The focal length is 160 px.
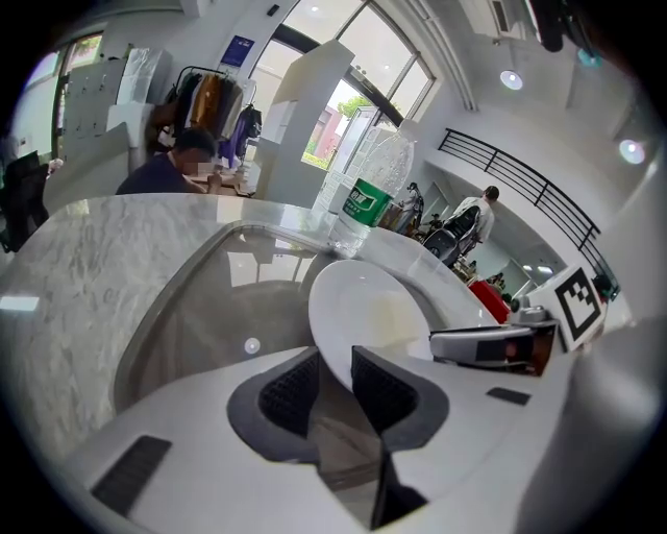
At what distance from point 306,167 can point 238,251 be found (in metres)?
1.564

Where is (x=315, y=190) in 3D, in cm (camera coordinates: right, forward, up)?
(-22.9, 160.4, 85.4)

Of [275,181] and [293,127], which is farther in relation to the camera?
[275,181]

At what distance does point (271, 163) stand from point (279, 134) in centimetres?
28.4

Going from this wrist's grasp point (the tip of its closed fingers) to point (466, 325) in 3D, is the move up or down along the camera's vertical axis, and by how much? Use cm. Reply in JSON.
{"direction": "down", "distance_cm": 8.3}

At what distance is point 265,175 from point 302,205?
1.675 feet

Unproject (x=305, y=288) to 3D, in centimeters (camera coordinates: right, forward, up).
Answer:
(-3.3, 17.0, -2.3)

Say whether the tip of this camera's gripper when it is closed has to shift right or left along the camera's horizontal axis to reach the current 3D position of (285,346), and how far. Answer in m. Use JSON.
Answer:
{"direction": "left", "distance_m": 0.048}

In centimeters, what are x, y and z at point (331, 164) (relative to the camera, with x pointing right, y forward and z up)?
(-10.4, 342.8, 255.1)

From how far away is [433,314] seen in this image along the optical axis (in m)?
0.259

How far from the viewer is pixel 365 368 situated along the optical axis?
3.23 inches

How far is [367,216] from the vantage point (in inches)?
8.63

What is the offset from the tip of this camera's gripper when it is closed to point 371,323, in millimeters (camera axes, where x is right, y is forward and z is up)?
(26, 33, 0)

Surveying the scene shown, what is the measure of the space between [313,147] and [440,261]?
12.036ft

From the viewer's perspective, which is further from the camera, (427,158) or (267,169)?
(427,158)

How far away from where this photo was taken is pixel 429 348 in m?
0.148

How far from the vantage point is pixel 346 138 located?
3.050 metres

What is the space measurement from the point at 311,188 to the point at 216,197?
1523 mm

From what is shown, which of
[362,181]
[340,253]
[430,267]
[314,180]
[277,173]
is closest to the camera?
[362,181]

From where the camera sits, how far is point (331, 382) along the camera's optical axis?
0.107m

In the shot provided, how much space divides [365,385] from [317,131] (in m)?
4.079

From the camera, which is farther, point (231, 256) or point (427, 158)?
point (427, 158)

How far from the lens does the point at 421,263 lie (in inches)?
18.92

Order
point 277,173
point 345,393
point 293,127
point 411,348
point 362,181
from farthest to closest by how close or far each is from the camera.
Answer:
point 277,173
point 293,127
point 362,181
point 411,348
point 345,393

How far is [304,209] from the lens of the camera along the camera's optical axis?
35.3cm

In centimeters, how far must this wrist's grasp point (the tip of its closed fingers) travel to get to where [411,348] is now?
7.6

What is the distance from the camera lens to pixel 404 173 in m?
0.193
